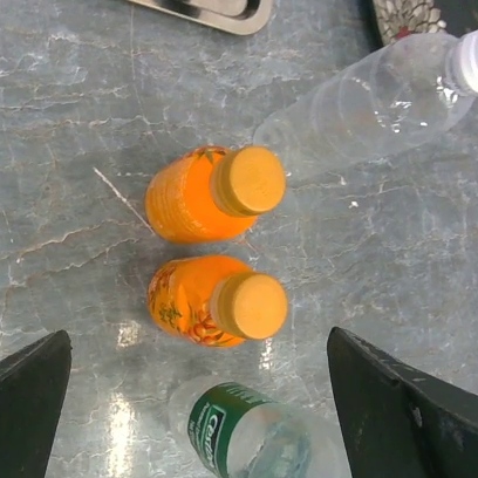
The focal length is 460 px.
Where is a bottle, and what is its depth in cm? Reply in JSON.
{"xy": [205, 198], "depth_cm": 28.2}
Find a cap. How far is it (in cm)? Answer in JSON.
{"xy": [250, 176], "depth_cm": 26.2}
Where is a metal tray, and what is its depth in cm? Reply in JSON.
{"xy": [234, 16], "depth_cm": 38.7}
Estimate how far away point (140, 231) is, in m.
0.36
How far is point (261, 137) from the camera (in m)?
0.38
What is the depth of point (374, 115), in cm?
27.1
